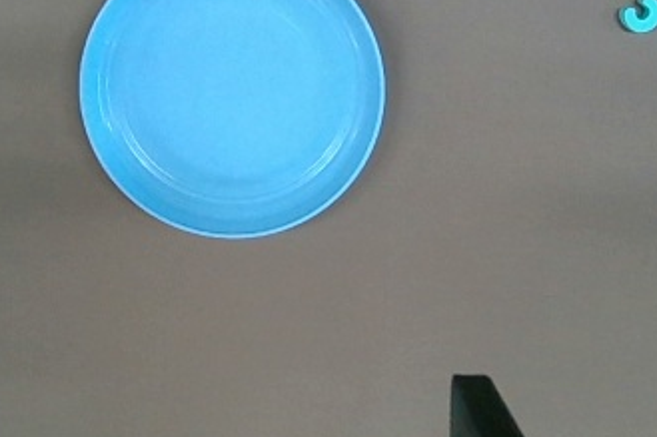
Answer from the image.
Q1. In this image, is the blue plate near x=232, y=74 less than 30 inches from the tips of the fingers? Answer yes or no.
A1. Yes.

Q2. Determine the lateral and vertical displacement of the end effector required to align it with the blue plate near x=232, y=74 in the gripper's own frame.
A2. Left by 0.8 inches / up by 2.0 inches.

